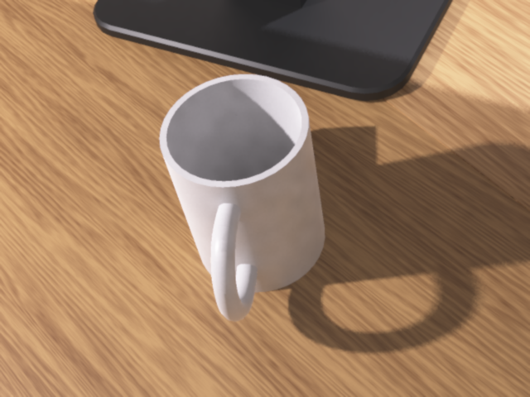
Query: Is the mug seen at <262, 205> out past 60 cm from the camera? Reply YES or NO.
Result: NO.
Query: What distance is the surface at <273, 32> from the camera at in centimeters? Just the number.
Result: 49.8
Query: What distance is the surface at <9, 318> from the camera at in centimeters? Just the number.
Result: 41.1
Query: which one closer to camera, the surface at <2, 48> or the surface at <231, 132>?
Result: surface at <231, 132>
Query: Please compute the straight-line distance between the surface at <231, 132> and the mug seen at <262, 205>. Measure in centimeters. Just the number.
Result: 6.5
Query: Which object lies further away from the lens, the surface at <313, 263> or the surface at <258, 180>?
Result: surface at <313, 263>
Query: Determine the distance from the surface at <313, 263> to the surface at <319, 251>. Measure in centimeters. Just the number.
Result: 0.7
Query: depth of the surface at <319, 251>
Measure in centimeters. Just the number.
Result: 40.5
